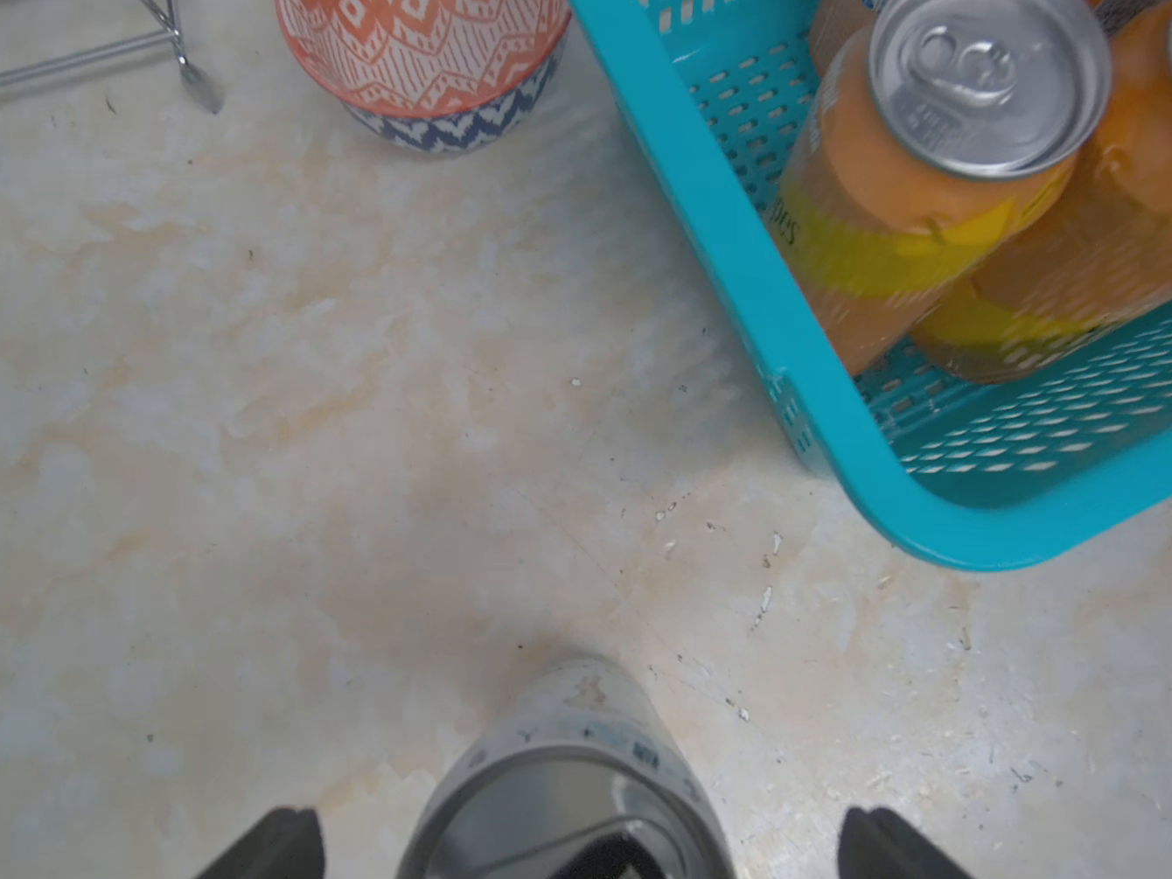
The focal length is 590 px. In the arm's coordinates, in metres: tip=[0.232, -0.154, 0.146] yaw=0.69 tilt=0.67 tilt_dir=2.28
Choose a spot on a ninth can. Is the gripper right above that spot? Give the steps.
Ninth can: pixel (566, 845)
Going straight down, the gripper lands at: (561, 820)
Error right in the picture ≈ 0.001 m
Error up in the picture ≈ -0.002 m
Picture right, in the arm's axes = (cos(yaw), sin(yaw)) = (cos(0.69), sin(0.69)) = (0.771, 0.637)
Picture up, in the arm's axes = (-sin(yaw), cos(yaw)) = (-0.637, 0.771)
Move = error right × picture right + error up × picture up = 0.001 × (0.771, 0.637) + (-0.002) × (-0.637, 0.771) = (0.002, -0.001) m
Target = tip + move = (0.232, -0.154) + (0.002, -0.001) = (0.234, -0.155) m
Length of the move = √(0.002² + (-0.001)²) = 0.002 m
Lined up (within 0.02 m)? 0.002 < 0.02, so yes
